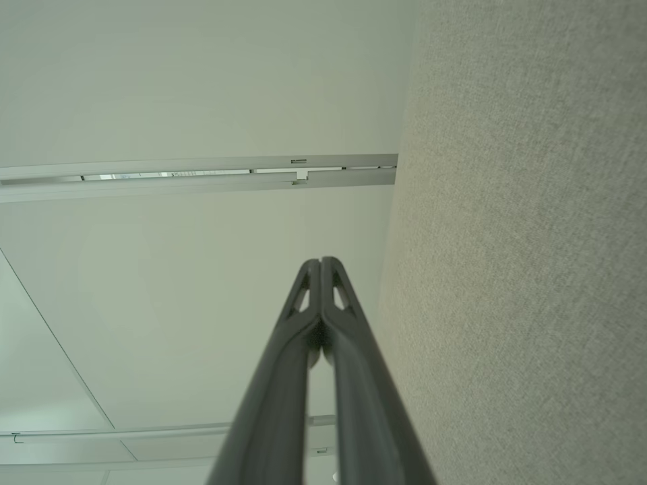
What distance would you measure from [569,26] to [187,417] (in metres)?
1.44

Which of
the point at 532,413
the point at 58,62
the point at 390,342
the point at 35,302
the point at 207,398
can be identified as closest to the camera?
the point at 532,413

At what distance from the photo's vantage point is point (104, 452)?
4.196ft

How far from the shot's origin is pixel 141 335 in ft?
3.20

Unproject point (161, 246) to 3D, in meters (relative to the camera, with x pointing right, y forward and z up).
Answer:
(-0.410, 0.822, -0.010)

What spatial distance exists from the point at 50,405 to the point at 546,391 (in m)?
1.50

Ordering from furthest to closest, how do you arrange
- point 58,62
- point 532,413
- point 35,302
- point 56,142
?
point 35,302
point 56,142
point 58,62
point 532,413

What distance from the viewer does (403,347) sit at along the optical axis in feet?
1.32

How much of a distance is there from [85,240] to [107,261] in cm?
7.5

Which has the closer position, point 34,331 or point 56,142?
point 56,142

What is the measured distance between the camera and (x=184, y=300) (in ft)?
3.02

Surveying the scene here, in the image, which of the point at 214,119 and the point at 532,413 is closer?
the point at 532,413

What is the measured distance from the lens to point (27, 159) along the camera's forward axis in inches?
26.90

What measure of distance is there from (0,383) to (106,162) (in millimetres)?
935

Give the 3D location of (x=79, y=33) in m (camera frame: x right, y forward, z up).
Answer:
(-0.448, 0.573, 0.385)

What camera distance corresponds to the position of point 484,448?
0.23 metres

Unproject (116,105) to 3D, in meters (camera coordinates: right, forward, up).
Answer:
(-0.420, 0.647, 0.278)

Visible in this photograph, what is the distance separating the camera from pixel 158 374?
1.07m

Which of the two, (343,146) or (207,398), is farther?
(207,398)

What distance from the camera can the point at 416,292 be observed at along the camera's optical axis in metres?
0.35

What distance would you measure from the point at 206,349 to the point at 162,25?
0.87m

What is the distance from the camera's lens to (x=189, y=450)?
1.33 metres

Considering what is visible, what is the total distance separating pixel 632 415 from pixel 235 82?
28.03 inches
